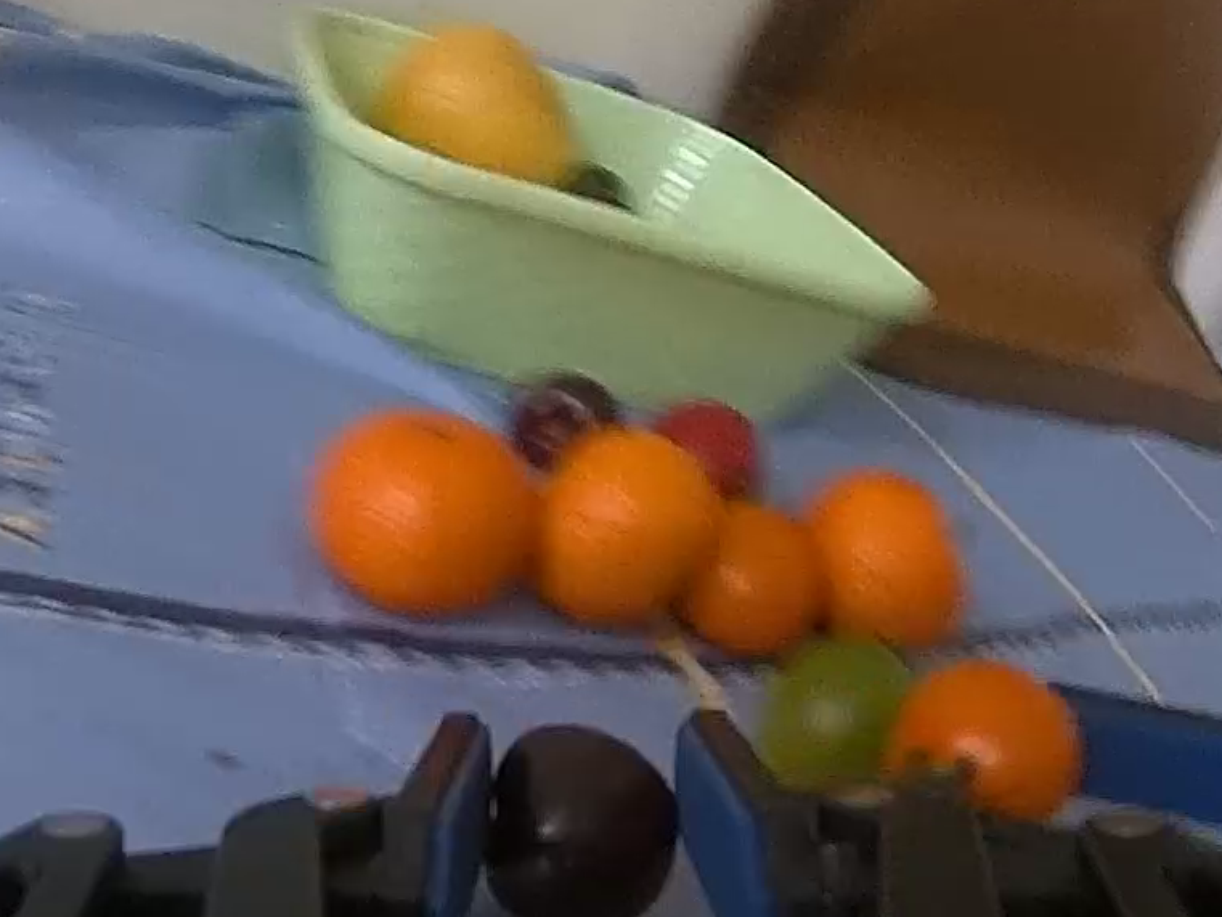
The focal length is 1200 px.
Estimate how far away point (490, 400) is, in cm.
28.7
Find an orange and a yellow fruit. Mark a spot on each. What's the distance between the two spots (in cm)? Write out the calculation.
Orange: at (424, 509), depth: about 19.9 cm
Yellow fruit: at (469, 97), depth: about 35.4 cm
Offset across the image: about 12.1 cm
Depth offset = 35.4 - 19.9 = 15.5 cm
Total distance = sqrt(offset across the image^2 + depth offset^2) = sqrt(12.1^2 + 15.5^2) = 19.7 cm
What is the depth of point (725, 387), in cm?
32.2
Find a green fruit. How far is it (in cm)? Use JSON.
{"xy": [834, 697], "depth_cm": 20.6}
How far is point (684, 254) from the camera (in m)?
0.28
